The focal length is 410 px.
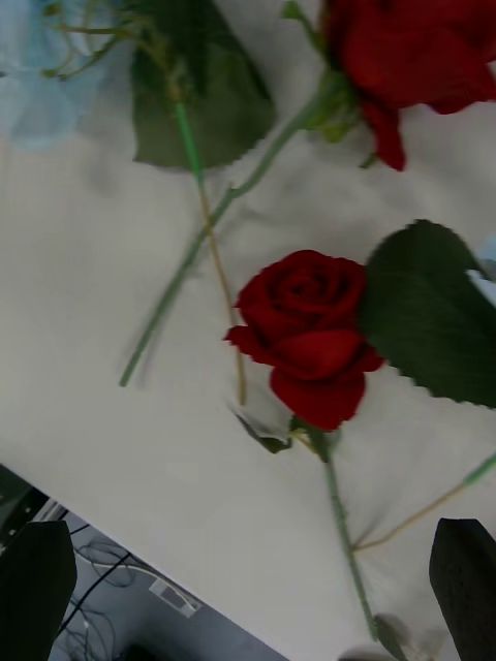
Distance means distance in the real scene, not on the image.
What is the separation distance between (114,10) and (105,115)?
73 millimetres

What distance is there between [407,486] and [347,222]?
0.608ft

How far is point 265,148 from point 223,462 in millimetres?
231

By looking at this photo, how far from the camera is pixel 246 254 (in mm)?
251

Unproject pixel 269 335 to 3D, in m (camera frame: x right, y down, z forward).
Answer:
(0.014, 0.002, 0.208)

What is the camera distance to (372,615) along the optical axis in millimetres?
339

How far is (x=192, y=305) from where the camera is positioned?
27.8 centimetres

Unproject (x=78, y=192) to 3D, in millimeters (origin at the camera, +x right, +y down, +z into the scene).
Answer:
(-111, -94, 272)

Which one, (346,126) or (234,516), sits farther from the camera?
(234,516)

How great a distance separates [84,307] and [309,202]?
18.6 centimetres

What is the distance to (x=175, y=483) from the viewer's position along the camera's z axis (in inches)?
13.92

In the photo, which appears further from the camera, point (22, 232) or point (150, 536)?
point (150, 536)

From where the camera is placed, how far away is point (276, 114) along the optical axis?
215 mm

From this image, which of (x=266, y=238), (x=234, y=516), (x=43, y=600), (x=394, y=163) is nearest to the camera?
(x=43, y=600)

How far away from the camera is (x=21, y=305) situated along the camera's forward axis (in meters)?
0.329

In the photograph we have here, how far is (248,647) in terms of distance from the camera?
1.658 meters

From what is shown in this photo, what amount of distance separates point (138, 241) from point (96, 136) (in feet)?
0.224

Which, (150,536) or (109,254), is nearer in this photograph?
(109,254)

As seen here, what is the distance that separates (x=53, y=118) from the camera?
0.216 metres

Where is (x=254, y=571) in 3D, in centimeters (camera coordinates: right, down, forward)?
(1.1, 21.7, 36.5)

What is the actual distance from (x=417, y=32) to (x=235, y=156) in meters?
0.114

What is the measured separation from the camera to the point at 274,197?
23.3 centimetres

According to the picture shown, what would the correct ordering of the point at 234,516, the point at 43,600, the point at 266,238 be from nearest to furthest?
the point at 43,600 → the point at 266,238 → the point at 234,516
